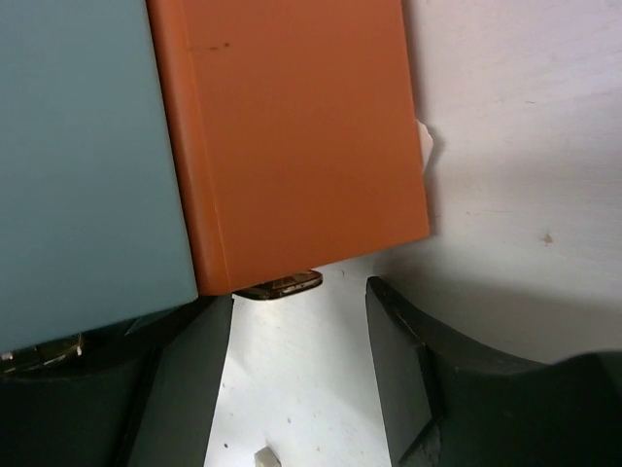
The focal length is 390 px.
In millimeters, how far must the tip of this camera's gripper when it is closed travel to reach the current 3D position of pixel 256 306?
116

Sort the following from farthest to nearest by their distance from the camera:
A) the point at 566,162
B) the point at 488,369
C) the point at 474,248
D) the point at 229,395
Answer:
the point at 229,395
the point at 474,248
the point at 566,162
the point at 488,369

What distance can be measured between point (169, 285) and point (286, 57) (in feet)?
0.190

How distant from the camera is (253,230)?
85 millimetres

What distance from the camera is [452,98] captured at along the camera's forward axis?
0.110m

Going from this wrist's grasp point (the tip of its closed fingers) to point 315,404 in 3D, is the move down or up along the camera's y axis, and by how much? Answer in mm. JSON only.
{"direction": "down", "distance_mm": 74}

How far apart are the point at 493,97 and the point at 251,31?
2.50 inches

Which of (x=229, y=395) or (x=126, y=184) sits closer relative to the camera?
(x=126, y=184)

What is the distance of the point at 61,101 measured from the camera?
66mm

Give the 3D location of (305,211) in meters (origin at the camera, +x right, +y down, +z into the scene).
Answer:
(-0.002, -0.006, 0.093)

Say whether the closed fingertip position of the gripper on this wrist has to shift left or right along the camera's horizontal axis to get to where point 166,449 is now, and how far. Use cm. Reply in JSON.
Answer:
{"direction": "left", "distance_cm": 2.7}

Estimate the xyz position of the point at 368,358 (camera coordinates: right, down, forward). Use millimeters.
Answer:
(24, 52, 165)

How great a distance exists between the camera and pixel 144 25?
0.243 feet

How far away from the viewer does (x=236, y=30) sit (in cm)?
8.3

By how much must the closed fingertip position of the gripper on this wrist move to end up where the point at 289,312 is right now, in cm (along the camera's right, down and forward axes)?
(-0.8, 2.4, 7.0)

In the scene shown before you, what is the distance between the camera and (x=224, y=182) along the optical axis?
81 mm

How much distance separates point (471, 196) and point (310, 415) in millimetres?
165

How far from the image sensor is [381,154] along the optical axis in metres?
0.107

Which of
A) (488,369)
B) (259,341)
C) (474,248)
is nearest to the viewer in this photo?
(488,369)

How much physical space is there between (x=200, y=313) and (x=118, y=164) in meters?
0.050

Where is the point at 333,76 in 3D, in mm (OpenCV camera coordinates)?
(5, -41, 98)

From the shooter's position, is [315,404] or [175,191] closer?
[175,191]

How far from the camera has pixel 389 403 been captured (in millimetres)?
108

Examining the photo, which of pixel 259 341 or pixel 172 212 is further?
pixel 259 341

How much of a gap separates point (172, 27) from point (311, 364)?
0.573ft

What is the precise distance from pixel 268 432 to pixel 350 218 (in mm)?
236

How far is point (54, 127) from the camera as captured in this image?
66mm
